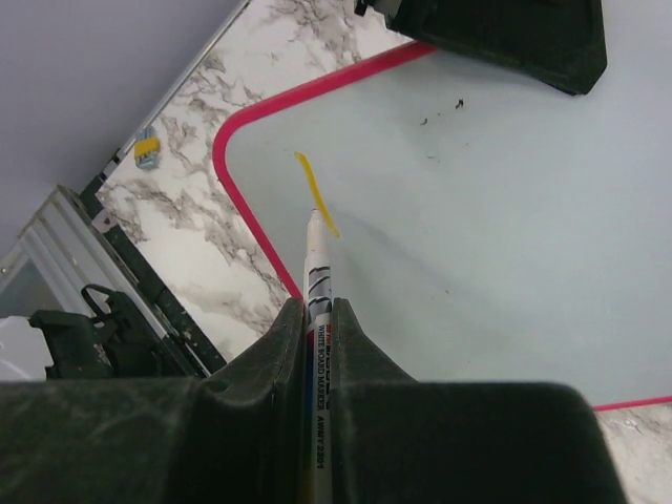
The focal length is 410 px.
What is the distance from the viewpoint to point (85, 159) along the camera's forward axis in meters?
0.551

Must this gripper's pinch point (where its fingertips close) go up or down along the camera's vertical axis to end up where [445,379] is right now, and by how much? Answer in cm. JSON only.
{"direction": "down", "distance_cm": 6.2}

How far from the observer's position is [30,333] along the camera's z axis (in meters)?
0.309

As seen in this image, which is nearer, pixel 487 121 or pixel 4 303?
pixel 487 121

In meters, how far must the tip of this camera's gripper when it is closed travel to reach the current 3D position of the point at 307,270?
0.015

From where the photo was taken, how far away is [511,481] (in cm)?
3.0

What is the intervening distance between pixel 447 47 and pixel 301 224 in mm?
103

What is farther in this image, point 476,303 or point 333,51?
point 333,51

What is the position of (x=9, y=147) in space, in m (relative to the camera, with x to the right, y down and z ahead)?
(-0.387, -0.126, 0.479)

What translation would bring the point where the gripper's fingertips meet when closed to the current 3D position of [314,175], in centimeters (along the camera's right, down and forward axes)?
(-0.5, -5.6, 4.0)

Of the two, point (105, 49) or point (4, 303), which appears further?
point (4, 303)

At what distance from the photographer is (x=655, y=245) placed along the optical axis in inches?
8.10

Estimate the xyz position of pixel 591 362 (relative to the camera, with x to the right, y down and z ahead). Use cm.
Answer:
(16.0, 6.9, 25.8)

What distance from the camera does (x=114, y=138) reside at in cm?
55.9

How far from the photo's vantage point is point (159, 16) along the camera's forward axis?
1.633 feet

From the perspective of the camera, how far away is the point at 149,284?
0.486 meters

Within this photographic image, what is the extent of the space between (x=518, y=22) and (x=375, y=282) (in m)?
0.133

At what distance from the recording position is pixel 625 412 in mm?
303

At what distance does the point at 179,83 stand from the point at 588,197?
19.92 inches

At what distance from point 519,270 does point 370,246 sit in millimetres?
81

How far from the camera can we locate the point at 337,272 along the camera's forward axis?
0.718ft

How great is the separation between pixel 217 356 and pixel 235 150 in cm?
30.1

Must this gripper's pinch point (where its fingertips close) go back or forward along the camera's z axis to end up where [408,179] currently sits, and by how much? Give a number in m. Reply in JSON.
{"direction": "forward", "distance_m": 0.039}

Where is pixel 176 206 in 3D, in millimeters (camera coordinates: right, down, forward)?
(-190, -56, 482)

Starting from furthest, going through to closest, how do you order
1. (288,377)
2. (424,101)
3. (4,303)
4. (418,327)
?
(4,303)
(418,327)
(424,101)
(288,377)

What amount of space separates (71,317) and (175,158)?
228 millimetres

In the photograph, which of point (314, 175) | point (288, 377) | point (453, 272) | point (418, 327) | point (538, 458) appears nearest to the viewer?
point (538, 458)
